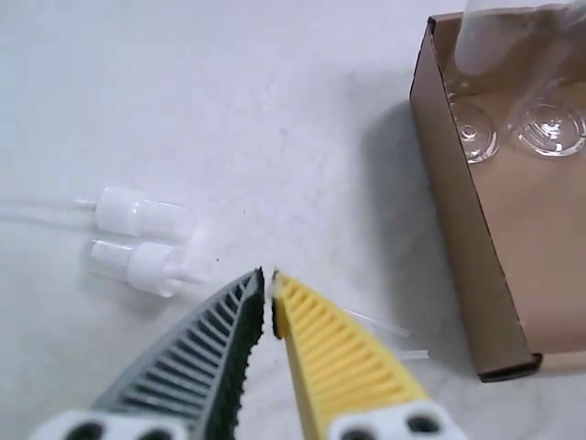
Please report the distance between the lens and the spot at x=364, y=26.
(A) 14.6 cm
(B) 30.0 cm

B

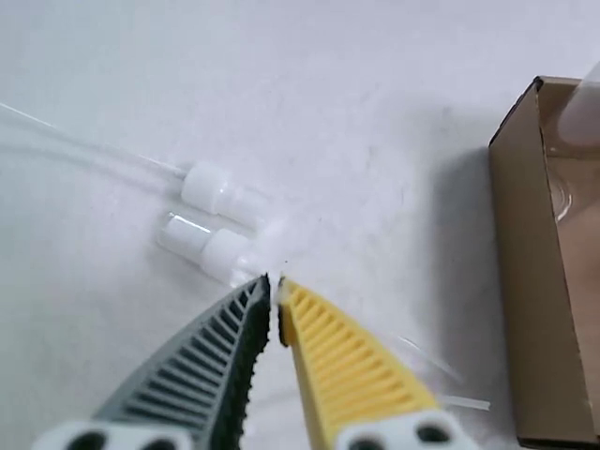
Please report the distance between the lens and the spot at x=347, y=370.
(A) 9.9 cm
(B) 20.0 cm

A

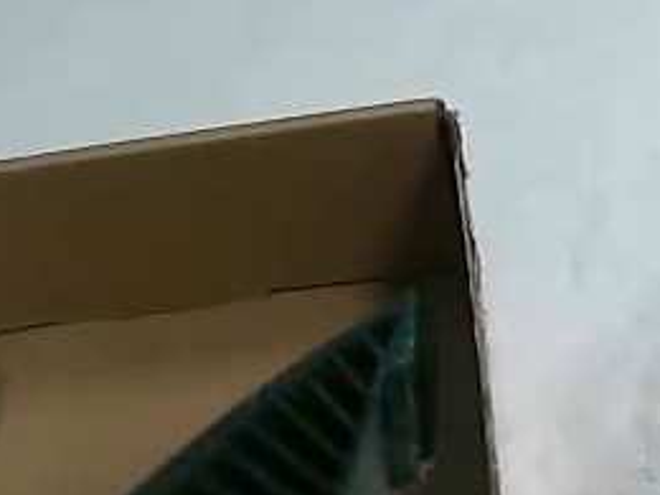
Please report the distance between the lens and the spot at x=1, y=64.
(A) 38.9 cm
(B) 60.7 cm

A

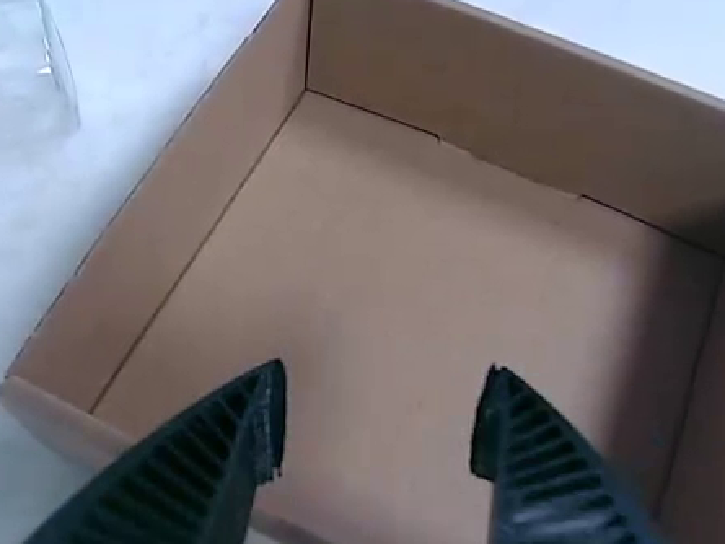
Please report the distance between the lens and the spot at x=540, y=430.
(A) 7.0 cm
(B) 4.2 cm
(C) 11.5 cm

C

